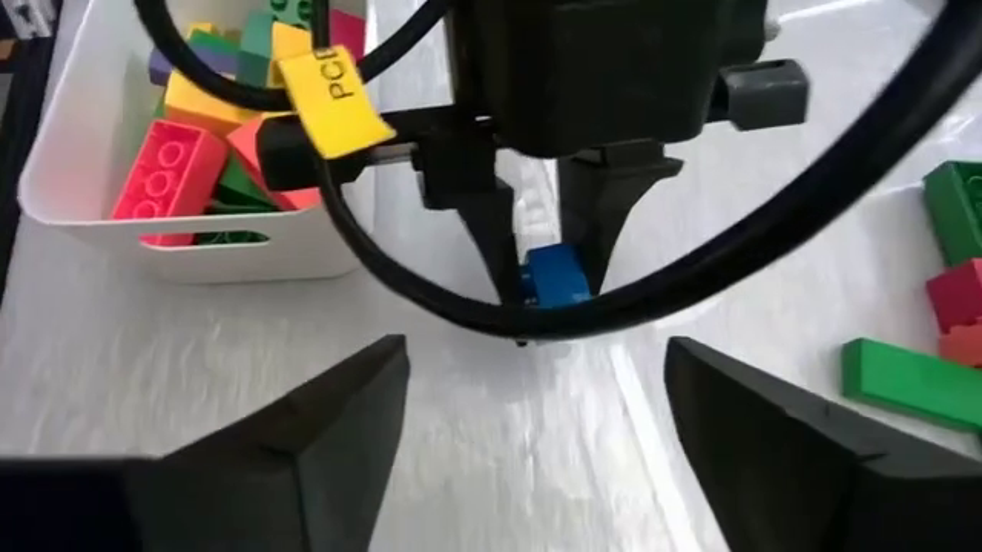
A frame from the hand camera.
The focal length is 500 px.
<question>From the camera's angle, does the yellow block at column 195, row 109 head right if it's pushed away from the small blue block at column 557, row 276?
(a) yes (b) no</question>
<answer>(b)</answer>
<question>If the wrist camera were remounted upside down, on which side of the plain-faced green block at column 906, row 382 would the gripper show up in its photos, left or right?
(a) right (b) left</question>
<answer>(a)</answer>
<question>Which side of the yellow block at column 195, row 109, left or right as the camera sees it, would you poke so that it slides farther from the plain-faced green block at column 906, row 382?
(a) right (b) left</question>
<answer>(a)</answer>
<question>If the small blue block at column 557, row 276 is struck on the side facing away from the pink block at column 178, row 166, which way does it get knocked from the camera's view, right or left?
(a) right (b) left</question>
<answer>(b)</answer>
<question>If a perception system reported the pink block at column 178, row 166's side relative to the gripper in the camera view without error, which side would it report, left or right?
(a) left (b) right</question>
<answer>(a)</answer>
